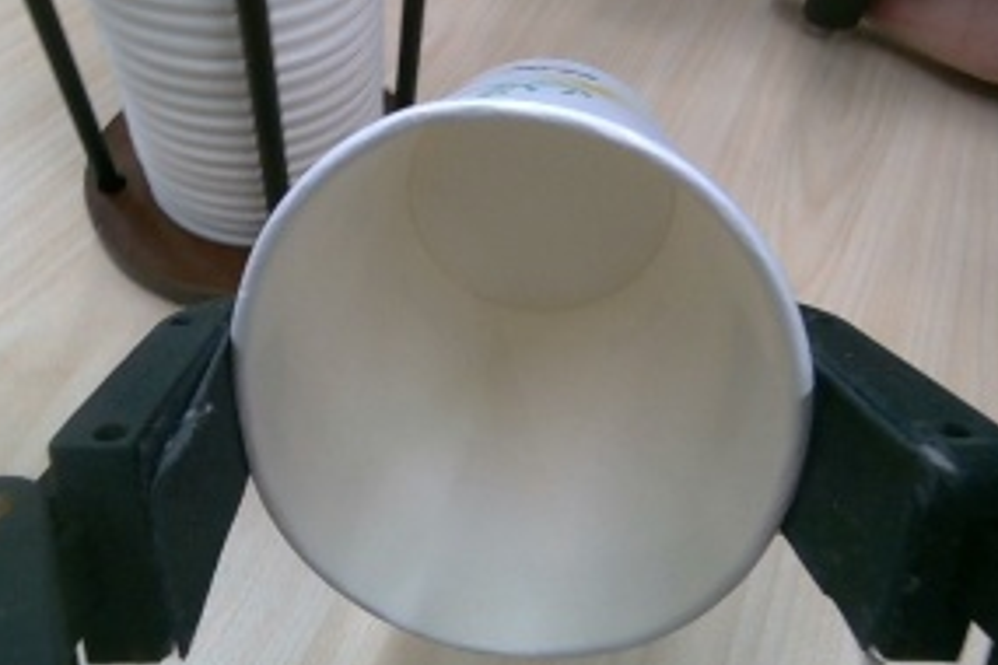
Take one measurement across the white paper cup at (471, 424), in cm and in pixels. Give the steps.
Actual span ≈ 6.0 cm
Edges: (315, 569), (722, 194)
Span in the image = √((722 − 315)² + (569 − 194)²) = 553 px
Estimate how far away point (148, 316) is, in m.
0.214
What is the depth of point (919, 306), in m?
0.240
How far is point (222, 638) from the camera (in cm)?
16.6
